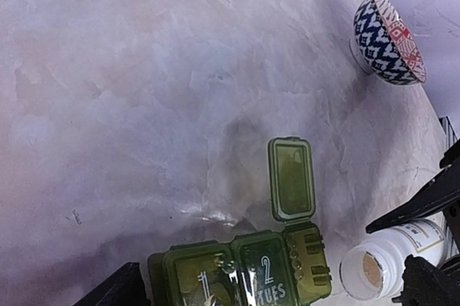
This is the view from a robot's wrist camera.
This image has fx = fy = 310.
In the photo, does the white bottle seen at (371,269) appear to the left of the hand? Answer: no
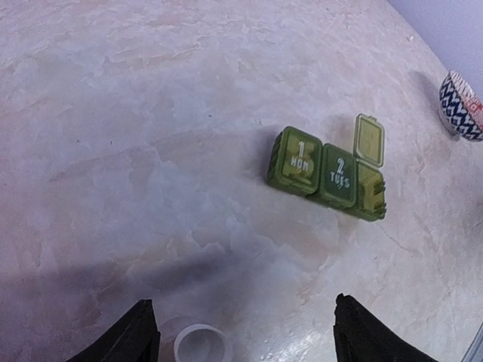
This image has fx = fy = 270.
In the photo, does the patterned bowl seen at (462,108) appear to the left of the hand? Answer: no
